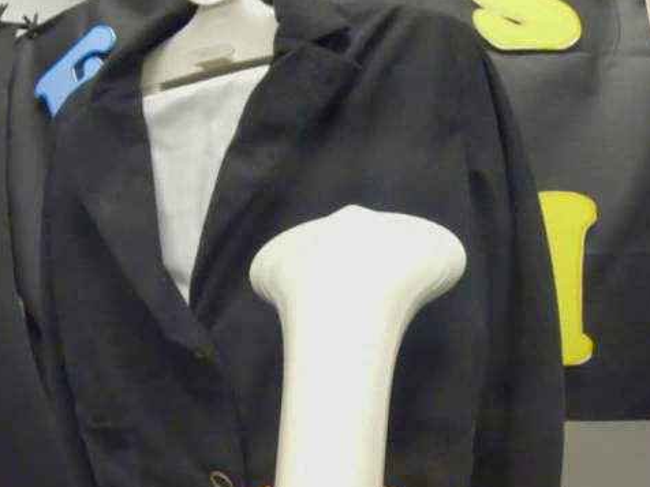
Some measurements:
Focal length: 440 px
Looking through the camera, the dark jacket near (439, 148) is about 11.4 inches away.
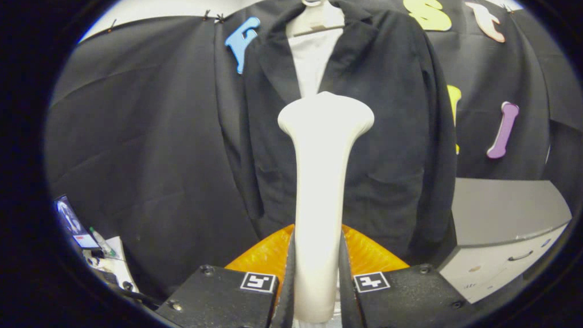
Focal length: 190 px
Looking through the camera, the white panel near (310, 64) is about 11.4 inches away.
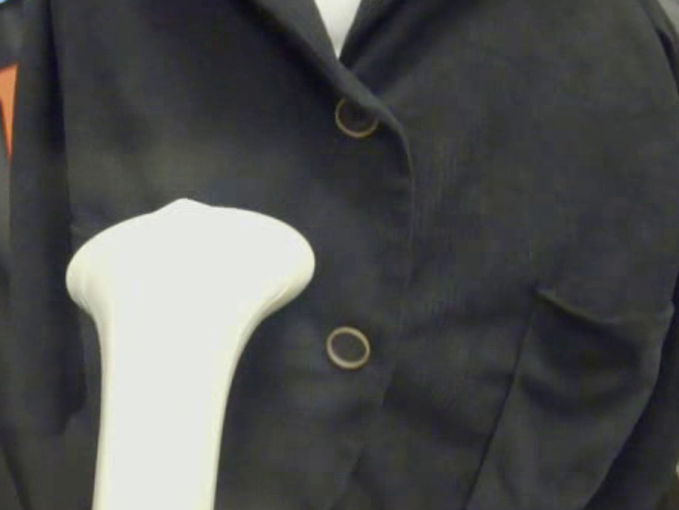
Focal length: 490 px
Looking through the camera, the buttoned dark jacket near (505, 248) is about 9.2 inches away.
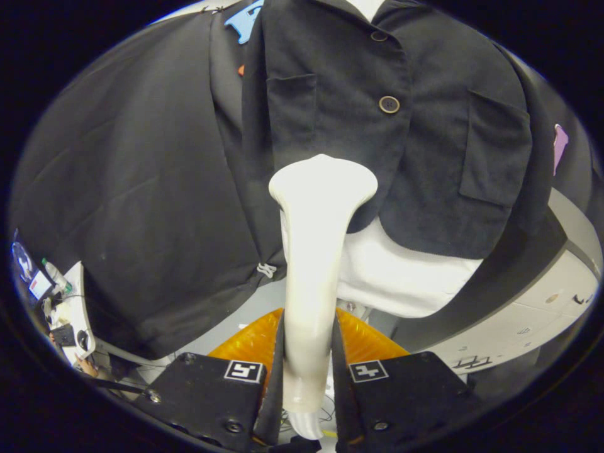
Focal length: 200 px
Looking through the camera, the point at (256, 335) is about 3.9 inches away.
